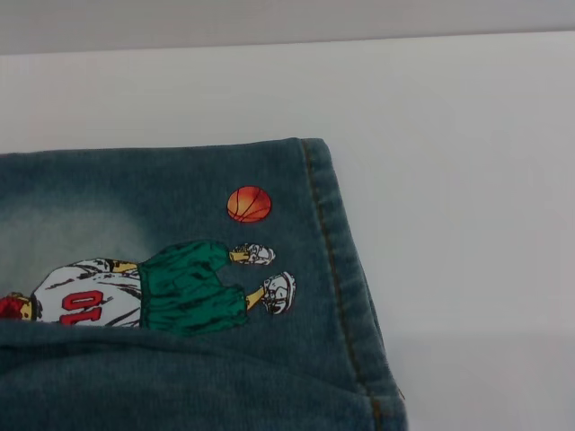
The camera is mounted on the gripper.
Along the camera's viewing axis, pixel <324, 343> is 0.26 m out.
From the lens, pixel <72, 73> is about 0.41 m away.
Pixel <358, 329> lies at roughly 0.26 m from the camera.
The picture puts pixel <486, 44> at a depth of 0.43 m.
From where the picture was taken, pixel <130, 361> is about 0.25 m away.
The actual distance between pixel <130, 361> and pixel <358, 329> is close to 0.11 m.
